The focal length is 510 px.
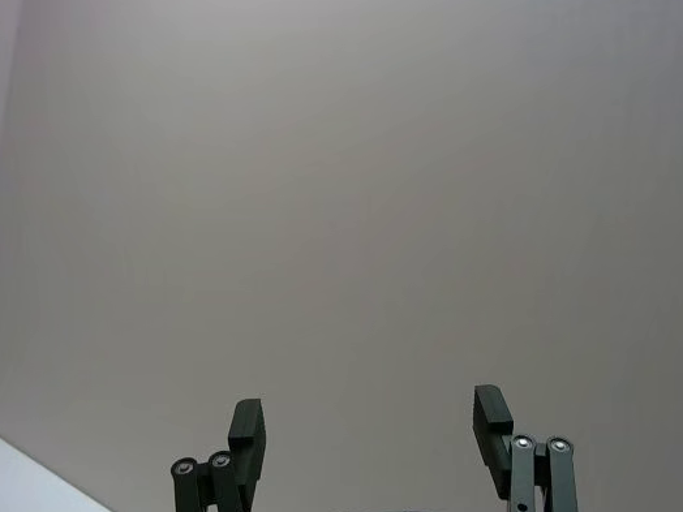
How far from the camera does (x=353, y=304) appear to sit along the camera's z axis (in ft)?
1.59

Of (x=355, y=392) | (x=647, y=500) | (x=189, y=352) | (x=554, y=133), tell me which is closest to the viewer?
(x=647, y=500)

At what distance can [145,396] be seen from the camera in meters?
0.61

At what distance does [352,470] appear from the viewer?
46.5 cm

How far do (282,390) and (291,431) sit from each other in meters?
0.04

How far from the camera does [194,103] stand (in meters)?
0.58

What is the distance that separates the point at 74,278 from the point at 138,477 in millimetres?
272

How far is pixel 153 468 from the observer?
59.0cm

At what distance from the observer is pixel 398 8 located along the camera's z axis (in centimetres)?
46.2

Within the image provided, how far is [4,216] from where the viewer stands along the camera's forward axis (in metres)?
0.75

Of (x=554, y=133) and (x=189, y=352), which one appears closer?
(x=554, y=133)

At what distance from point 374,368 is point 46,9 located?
645 millimetres

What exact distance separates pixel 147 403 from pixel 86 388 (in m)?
0.11

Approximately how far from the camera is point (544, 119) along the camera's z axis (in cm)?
40.3

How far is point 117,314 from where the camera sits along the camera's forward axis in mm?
644

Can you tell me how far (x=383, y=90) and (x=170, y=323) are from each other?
1.165 feet

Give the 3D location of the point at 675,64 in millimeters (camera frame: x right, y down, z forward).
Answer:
(244, -140, 360)

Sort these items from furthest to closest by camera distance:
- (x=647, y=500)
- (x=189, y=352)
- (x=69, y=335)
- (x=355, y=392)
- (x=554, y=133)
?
(x=69, y=335), (x=189, y=352), (x=355, y=392), (x=554, y=133), (x=647, y=500)

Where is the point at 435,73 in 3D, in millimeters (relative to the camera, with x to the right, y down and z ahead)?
(83, -161, 447)

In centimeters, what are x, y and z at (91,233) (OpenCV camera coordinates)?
(-32.1, -2.9, 67.0)

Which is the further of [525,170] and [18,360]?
[18,360]

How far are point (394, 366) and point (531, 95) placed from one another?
10.12 inches
